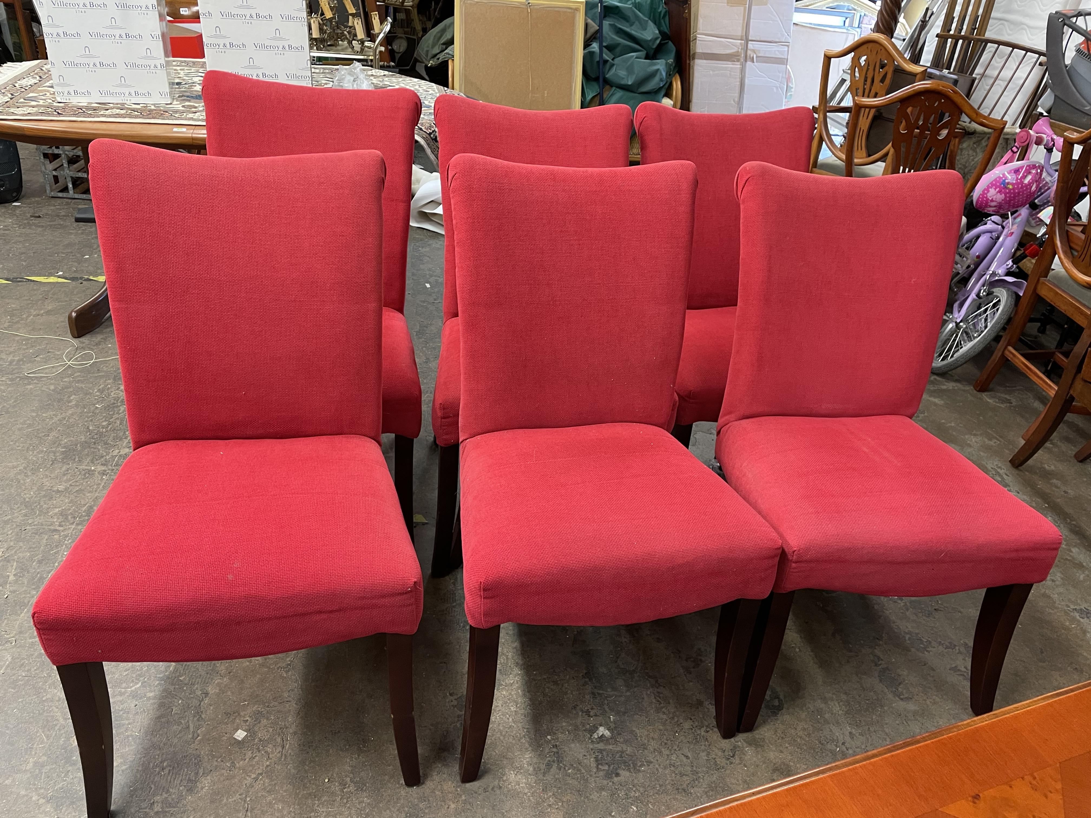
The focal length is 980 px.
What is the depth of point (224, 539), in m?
1.371
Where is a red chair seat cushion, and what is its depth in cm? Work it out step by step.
Pixel: (236, 556)
Edge pixels: (39, 596), (403, 524)
Apparent size = sqrt((403 - 39)^2 + (596 - 524)^2) = 371 px
Physical size ≈ 51.4 cm
Depth = focal length * physical size / apparent size = 980 * 51.4 / 371 = 135.8 cm
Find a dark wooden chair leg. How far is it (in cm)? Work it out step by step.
Pixel: (478, 699)
Edge pixels: (466, 783), (487, 628)
Apparent size = sqrt((487 - 466)^2 + (783 - 628)^2) = 156 px
Physical size ≈ 23.6 cm
Depth = focal length * physical size / apparent size = 980 * 23.6 / 156 = 148.3 cm
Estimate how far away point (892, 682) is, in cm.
179.4
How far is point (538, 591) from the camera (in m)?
1.401
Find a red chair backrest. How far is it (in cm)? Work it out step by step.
Pixel: (243, 290)
Edge pixels: (123, 142), (377, 438)
Apparent size = sqrt((377 - 123)^2 + (438 - 142)^2) = 390 px
Physical size ≈ 62.9 cm
Depth = focal length * physical size / apparent size = 980 * 62.9 / 390 = 158.1 cm
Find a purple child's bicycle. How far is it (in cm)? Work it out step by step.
Pixel: (997, 249)
Edge pixels: (949, 371), (1045, 118)
Apparent size = sqrt((1045 - 949)^2 + (371 - 118)^2) = 271 px
Physical size ≈ 78.7 cm
Depth = focal length * physical size / apparent size = 980 * 78.7 / 271 = 284.6 cm
